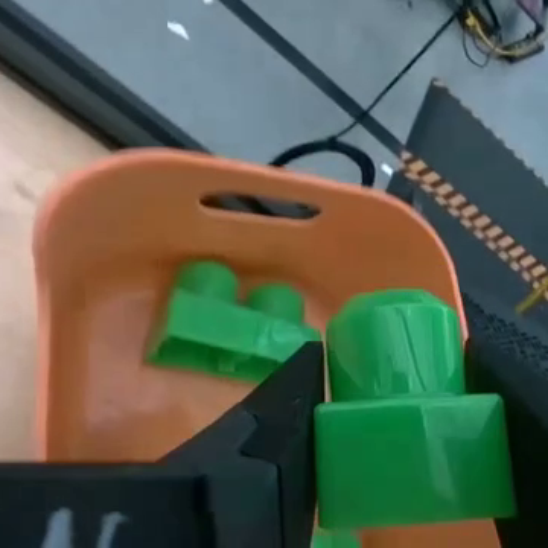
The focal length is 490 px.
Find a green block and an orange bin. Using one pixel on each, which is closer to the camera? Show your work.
Green block: at (414, 457), depth ≈ 7.6 cm
Orange bin: at (127, 221), depth ≈ 16.3 cm
Depths: 7.6 < 16.3
Closer to the camera: green block
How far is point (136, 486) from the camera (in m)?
0.035
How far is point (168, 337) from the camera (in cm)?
17.0
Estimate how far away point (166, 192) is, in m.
0.156
